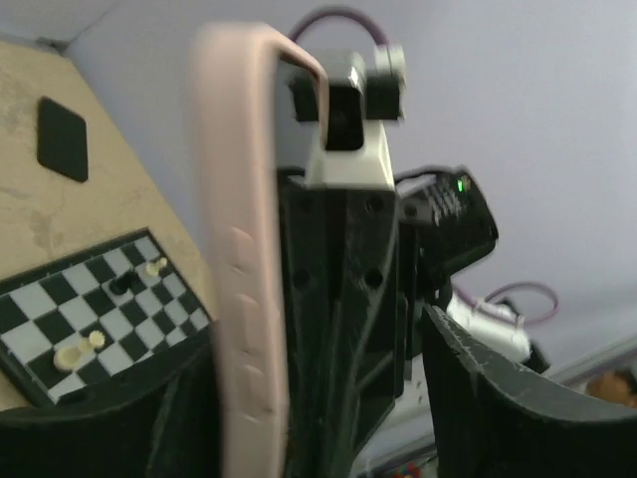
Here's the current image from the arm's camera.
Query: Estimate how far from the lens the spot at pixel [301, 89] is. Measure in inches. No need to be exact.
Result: 7in
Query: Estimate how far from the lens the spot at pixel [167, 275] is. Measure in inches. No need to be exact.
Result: 28in
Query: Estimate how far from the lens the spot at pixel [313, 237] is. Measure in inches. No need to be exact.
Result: 7in
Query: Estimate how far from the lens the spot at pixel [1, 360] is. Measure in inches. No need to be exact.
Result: 17in
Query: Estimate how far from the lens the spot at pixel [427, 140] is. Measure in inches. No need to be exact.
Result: 30in
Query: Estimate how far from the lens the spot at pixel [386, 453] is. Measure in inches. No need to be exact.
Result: 35in
